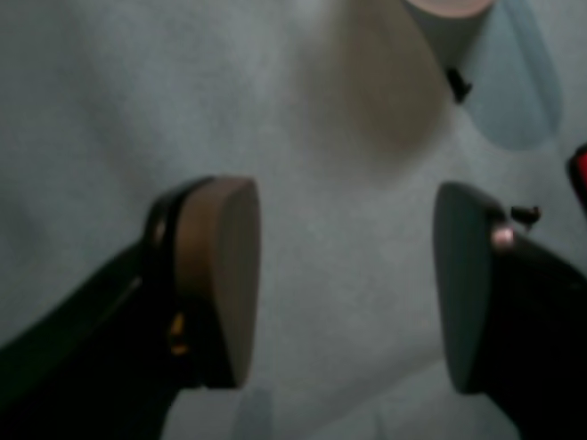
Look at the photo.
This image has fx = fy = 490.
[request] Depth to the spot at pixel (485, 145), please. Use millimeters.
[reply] It's 244 mm away.
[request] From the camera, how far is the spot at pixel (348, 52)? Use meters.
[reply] Close to 0.233 m.
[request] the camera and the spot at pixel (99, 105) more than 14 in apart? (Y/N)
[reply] N
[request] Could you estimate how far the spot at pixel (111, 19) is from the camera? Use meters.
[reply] 0.207 m.
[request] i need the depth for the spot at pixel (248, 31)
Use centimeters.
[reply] Around 22.1 cm.
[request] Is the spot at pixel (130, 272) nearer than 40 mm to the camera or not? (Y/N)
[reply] N
